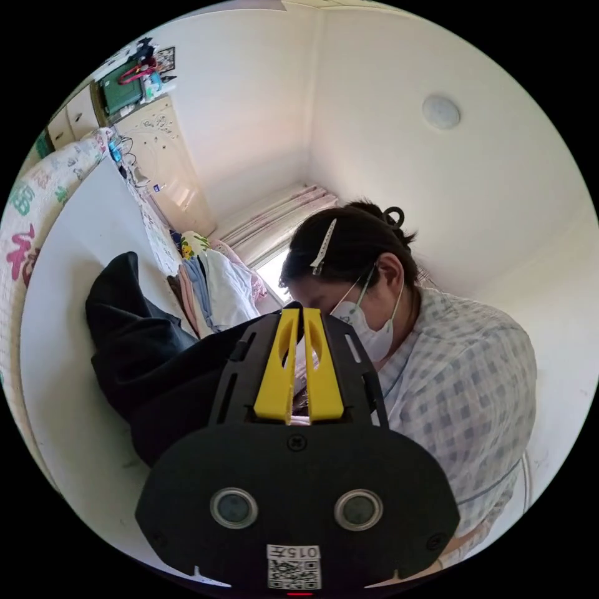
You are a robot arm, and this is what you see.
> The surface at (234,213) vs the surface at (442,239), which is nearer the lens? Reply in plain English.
In the depth comparison of the surface at (234,213) and the surface at (442,239), the closer one is the surface at (442,239).
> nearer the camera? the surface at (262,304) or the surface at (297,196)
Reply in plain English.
The nearer to the camera, of the surface at (262,304) and the surface at (297,196), is the surface at (262,304).
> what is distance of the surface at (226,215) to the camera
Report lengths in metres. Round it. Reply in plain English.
The surface at (226,215) appears at a camera distance of 2.3 metres.
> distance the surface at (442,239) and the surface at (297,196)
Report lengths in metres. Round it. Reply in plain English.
The distance separating the surface at (442,239) and the surface at (297,196) is roughly 2.2 metres.
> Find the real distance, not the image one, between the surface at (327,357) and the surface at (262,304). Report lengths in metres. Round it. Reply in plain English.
The surface at (327,357) and the surface at (262,304) are 2.0 metres apart.
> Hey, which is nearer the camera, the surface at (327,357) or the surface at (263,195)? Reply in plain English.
Comparing the surface at (327,357) and the surface at (263,195), the smaller distance from the camera belongs to the surface at (327,357).
